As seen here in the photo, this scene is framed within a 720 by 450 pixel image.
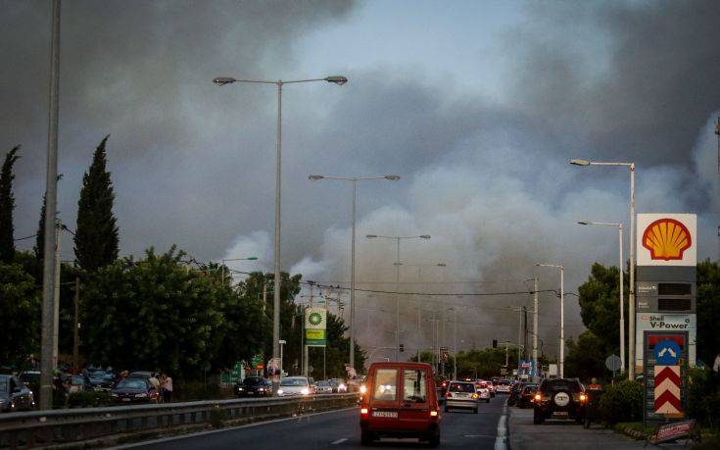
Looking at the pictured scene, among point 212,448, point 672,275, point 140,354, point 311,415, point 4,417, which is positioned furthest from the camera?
point 140,354

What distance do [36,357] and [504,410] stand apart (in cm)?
3088

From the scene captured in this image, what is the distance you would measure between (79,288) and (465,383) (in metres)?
25.1

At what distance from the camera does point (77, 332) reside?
63250mm

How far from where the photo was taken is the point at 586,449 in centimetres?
2567

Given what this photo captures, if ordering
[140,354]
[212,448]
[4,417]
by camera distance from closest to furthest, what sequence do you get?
[4,417]
[212,448]
[140,354]

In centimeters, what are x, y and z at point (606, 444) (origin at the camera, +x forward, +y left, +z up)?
(2736, -563, -500)

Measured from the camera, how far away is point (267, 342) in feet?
246

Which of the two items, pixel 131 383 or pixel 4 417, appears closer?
pixel 4 417

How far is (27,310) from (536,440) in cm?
3124

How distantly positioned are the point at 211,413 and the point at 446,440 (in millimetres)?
7707

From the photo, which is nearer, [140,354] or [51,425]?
[51,425]

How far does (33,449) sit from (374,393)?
26.8ft

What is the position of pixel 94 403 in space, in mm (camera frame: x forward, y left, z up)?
(46250, 10232, -6872)

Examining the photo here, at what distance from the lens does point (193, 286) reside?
62.3 meters

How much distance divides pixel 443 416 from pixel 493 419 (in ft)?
12.4

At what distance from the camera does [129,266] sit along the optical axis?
61.9 meters

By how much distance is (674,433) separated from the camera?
76.5ft

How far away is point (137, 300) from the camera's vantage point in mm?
59500

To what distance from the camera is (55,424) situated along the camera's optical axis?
71.5 ft

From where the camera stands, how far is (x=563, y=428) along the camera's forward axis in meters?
38.0

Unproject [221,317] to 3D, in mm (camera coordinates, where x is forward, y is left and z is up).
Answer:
(63125, 7266, -4844)

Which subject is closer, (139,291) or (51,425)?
(51,425)
